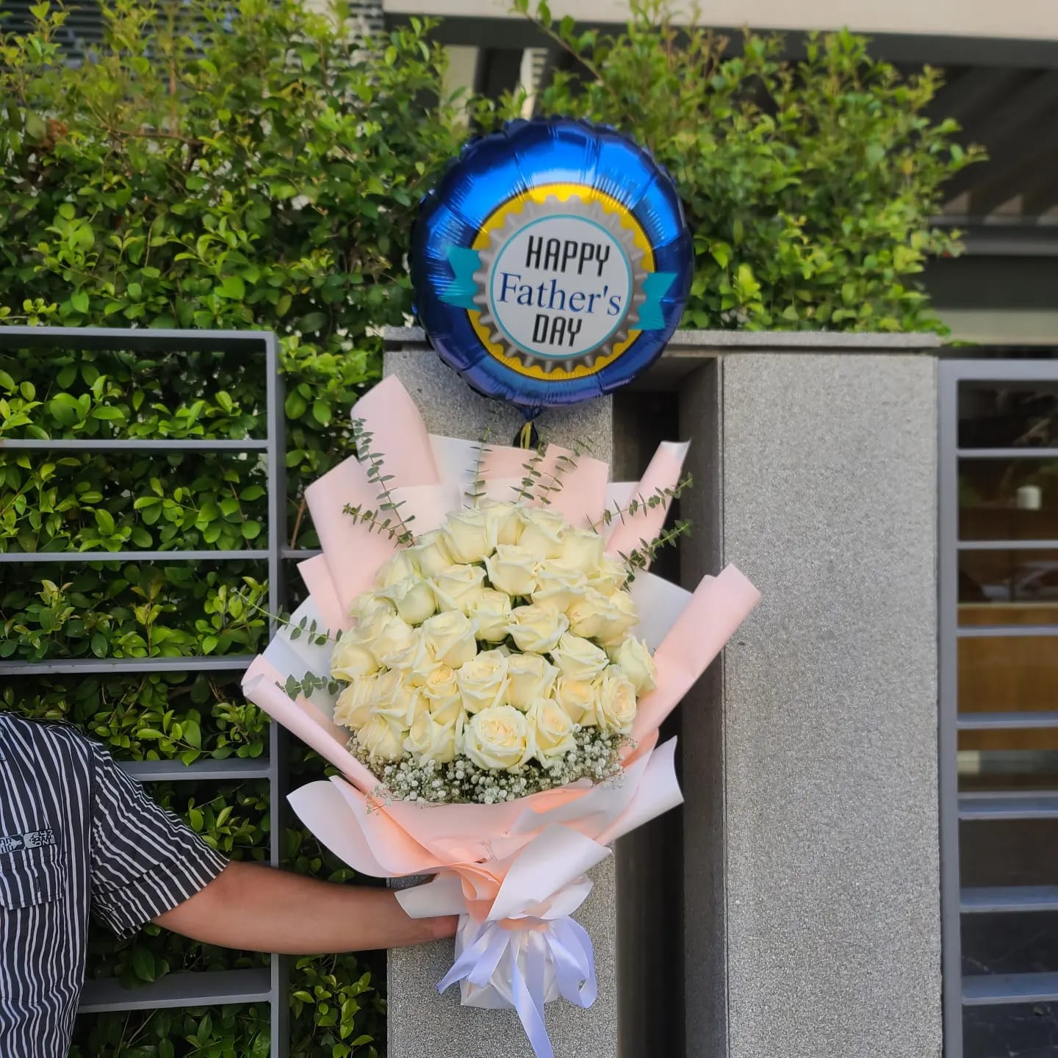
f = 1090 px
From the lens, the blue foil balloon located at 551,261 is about 1.31 metres away.
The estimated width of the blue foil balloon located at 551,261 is 0.35 metres.
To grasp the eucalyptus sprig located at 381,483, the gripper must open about 0.07 metres.
